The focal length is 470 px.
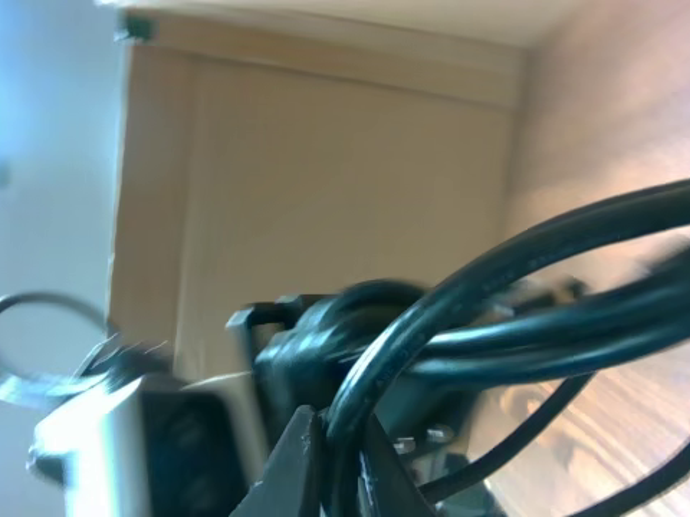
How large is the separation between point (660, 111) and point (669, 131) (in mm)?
30

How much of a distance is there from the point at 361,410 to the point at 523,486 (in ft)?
2.38

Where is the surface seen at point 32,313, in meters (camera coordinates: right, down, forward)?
(-1.546, 0.273, 2.265)

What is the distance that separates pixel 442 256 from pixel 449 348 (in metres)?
0.81

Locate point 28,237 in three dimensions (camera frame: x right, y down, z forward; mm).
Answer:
(-1556, -103, 2248)

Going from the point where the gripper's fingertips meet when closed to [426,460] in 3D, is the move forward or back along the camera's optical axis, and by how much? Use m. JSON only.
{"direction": "forward", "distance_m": 0.071}

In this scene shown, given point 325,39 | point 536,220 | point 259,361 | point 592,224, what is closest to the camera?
point 592,224

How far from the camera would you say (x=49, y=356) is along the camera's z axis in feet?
7.53

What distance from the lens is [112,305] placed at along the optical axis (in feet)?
3.00

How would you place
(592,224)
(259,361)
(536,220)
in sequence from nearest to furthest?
(592,224) < (259,361) < (536,220)

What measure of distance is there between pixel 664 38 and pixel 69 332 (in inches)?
100.50

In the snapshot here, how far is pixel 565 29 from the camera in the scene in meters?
0.73

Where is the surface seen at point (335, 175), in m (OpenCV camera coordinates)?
(-0.017, -0.156, 0.878)

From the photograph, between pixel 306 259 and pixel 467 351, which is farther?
pixel 306 259

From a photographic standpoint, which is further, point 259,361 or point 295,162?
point 295,162

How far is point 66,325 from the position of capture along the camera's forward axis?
2285mm

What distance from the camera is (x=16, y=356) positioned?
2.28m

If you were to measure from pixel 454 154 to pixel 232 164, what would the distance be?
422 millimetres

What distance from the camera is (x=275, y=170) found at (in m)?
0.88

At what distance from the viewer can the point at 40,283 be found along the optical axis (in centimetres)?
228.0

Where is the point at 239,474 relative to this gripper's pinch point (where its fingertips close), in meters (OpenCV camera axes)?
(-0.033, 0.035, 0.054)

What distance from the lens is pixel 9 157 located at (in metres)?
2.19

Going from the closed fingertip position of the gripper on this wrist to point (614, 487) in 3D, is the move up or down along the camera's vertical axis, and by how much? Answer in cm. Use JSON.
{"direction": "down", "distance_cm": 20.9}

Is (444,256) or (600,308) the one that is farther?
(444,256)

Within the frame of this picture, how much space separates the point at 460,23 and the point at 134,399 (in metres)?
0.85

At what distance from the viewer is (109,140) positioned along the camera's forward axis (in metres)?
2.23

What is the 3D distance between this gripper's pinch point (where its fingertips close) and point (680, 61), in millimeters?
569
